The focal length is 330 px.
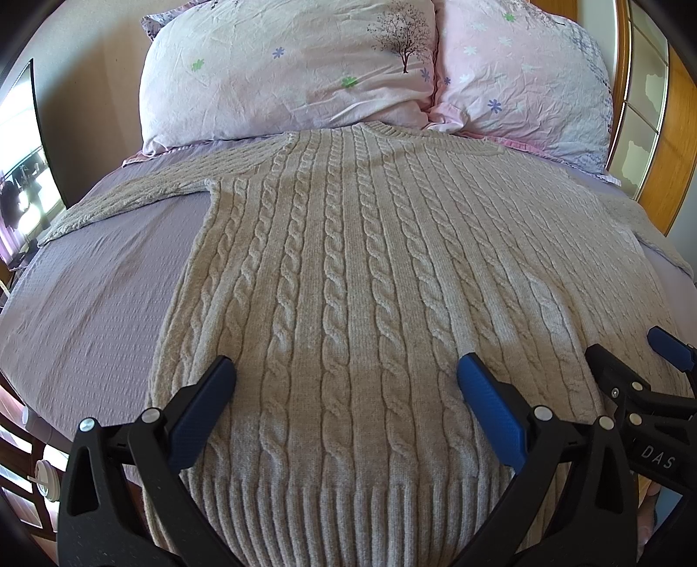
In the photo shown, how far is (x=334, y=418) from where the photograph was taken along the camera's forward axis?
109mm

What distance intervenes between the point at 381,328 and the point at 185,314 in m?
0.11

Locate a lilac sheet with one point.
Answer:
(87, 297)

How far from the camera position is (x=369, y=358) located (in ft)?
0.41

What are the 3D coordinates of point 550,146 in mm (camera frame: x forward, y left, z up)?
(435, -397, 303)

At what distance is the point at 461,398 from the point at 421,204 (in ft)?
0.57

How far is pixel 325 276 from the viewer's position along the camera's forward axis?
176 mm

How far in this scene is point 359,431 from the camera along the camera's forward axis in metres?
0.10

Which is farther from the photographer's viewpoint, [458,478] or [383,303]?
[383,303]

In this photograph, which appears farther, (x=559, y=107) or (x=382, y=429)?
(x=559, y=107)

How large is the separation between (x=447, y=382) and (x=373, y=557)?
0.08 meters

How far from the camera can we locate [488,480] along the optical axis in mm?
91

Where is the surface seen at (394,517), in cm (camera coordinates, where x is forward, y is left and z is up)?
(9.2, -1.7, -8.3)

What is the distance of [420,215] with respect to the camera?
0.23 metres

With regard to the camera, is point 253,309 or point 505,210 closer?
point 253,309

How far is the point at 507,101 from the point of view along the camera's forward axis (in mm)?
387

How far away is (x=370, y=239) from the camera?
0.20 meters

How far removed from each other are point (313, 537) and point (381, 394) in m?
0.07

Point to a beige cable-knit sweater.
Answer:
(362, 271)

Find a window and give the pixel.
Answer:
[22, 166]
